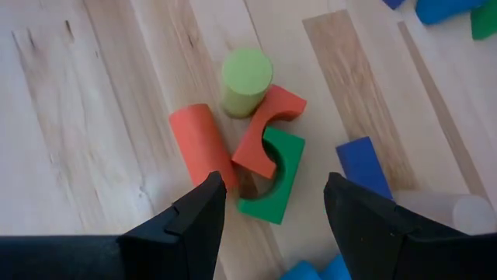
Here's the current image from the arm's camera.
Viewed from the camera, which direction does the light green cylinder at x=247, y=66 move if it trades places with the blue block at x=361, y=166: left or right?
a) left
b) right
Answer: b
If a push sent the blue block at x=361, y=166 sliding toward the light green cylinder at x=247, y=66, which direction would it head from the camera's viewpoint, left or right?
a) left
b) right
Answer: a
